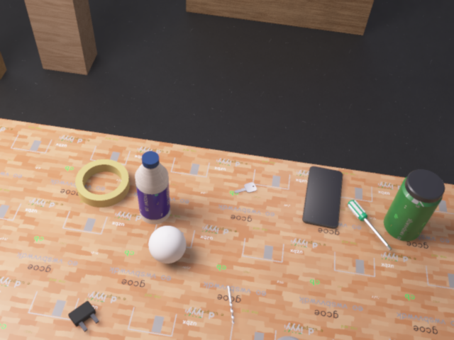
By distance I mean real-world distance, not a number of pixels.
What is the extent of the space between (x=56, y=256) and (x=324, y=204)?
51.9cm

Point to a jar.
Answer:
[413,205]

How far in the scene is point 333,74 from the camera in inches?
93.20

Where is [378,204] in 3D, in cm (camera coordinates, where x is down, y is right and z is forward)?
(7.0, 30.7, 107.4)

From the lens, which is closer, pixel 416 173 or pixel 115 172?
pixel 416 173

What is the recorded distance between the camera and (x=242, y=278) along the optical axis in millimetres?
953

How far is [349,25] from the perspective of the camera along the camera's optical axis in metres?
2.521

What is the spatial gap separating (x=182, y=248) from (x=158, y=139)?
3.859 ft

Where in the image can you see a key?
[247, 188]

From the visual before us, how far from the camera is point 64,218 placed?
3.318ft

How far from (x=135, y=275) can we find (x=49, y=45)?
152.1cm

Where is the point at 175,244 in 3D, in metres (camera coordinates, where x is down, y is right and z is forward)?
(0.130, -0.089, 0.921)

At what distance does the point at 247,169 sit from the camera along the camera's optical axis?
1112 mm

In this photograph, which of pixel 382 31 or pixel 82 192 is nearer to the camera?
pixel 82 192

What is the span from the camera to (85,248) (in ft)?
3.194

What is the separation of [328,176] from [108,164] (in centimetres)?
45.1

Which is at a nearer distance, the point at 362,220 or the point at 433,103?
the point at 362,220

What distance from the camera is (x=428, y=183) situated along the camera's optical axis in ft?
3.061

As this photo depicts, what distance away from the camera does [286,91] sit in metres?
2.277
